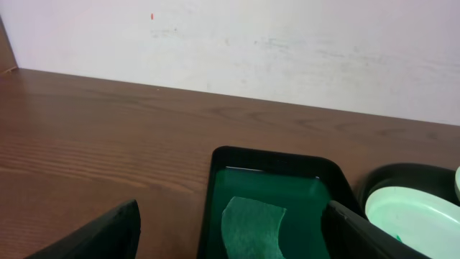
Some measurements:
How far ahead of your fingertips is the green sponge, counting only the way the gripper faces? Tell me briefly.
0.119 metres from the fingertips.

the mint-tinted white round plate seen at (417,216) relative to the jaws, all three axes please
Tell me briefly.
Estimate: 0.256 metres right, 0.174 metres down and 0.162 metres forward.

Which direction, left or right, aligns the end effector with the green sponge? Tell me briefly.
It's right for the green sponge.

